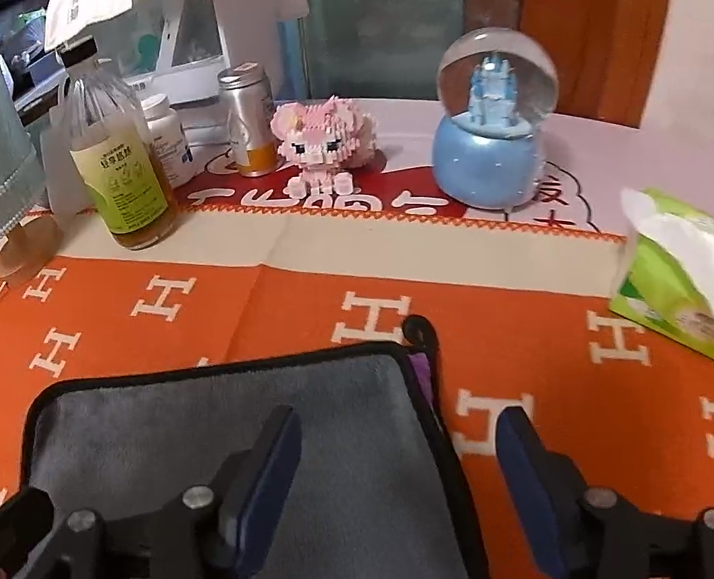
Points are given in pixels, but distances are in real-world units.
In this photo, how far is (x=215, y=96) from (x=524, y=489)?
1.553 feet

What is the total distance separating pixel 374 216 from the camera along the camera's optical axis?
359 mm

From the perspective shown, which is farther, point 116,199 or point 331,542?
point 116,199

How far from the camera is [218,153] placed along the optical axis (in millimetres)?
474

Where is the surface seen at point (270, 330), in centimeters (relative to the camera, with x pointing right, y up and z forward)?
(-6.0, -2.8, 28.9)

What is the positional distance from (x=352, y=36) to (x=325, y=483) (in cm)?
58.1

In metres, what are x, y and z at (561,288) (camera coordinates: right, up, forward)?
(0.151, 0.001, 0.287)

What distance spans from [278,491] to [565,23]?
58.0 centimetres

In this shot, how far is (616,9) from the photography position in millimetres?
368

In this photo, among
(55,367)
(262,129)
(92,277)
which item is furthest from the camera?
(262,129)

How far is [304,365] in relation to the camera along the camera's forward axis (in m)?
0.250

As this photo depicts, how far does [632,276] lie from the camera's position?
9.24 inches

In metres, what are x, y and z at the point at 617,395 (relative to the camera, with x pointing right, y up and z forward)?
(0.165, -0.067, 0.225)

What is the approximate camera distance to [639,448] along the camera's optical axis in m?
0.199

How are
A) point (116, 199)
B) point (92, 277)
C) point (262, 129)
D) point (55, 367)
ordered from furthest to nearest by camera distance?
point (262, 129), point (92, 277), point (116, 199), point (55, 367)

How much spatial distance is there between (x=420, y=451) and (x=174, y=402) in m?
0.154

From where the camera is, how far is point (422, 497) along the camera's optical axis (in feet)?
0.617

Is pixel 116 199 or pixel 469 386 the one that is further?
pixel 116 199

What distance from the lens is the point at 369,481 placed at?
7.83 inches

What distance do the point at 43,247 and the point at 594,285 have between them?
1.777 ft

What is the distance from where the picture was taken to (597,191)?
0.367 m

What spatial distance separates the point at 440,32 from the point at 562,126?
21.8cm

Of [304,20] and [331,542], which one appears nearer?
[331,542]
